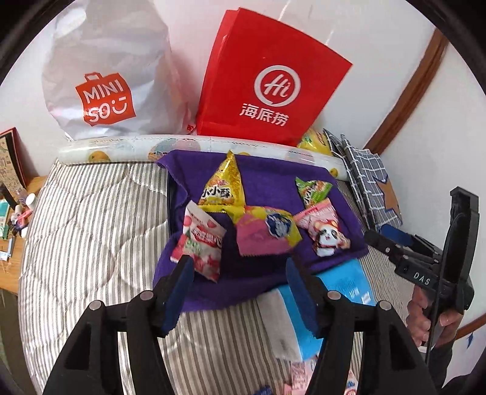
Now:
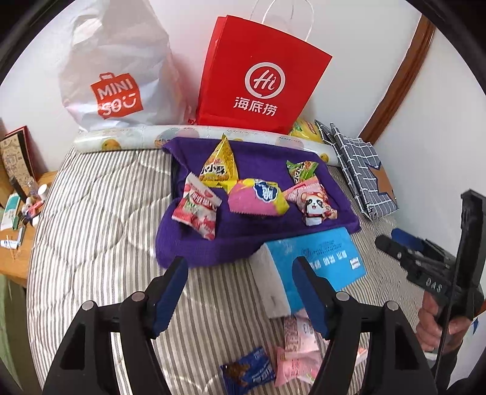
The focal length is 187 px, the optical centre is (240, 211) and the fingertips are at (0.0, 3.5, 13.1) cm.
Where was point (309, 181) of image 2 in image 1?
[321, 205]
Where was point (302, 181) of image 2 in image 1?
[314, 204]
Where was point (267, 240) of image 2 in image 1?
[279, 284]
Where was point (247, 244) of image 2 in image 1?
[256, 289]
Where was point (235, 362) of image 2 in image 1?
out of view
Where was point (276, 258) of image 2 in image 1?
[288, 302]
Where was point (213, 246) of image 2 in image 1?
[219, 289]
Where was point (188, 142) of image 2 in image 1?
[187, 157]
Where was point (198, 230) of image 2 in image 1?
[201, 272]
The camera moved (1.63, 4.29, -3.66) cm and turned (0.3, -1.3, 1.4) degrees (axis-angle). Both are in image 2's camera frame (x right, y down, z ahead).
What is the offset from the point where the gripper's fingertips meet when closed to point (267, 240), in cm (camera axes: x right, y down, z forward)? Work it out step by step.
Match in image 1: (279, 284)
Lens distortion: small
Corrected for the turn = (279, 284) rotated by (-0.3, 1.3, -1.4) degrees = (285, 284)
Parallax in y = 284 - 240 = 44 px
Pixels from centre = 284 - 211 = 73 px
Depth = (focal length * move down - pixels from centre * move ahead) / parallax = (187 * 4.29 - 73 * (-3.66)) / 44 = (802.23 - (-267.18)) / 44 = 1069.41 / 44 = 24.3 cm
Right of the camera ~ 3.6 cm
Down from the camera ~ 3.9 cm
Offset = (right, down, depth) - fingertips = (3.6, 3.9, 24.3) - (0.0, 3.5, 13.1) = (3.6, 0.4, 11.2) cm
If I closed now, would that point be between the fingertips? no
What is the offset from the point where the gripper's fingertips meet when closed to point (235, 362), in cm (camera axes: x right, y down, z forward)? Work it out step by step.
Match in image 1: out of view, so can't triangulate
Estimated depth ~ 15.9 cm
Right of the camera ~ -0.6 cm
Down from the camera ~ 17.0 cm
Offset = (right, down, depth) - fingertips = (-0.6, 17.0, 15.9) - (0.0, 3.5, 13.1) = (-0.6, 13.5, 2.8) cm
If I closed now, would that point be between the fingertips? no
